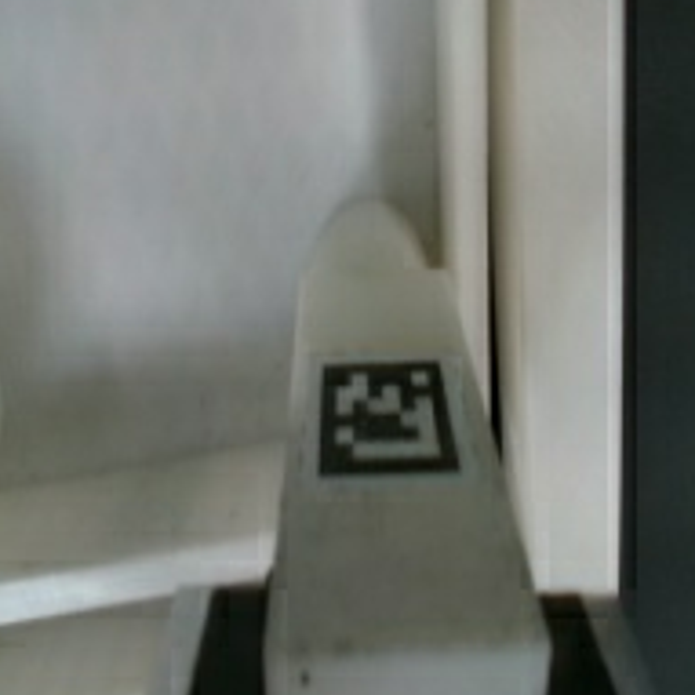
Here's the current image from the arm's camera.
From where the picture was taken, the point at <52, 30> is about 13 centimeters away.
The point at <307, 223> appears at a camera distance of 14 centimeters.
From the camera's viewpoint, the closer of the point at <56, 45> and the point at <693, 678> is the point at <56, 45>.
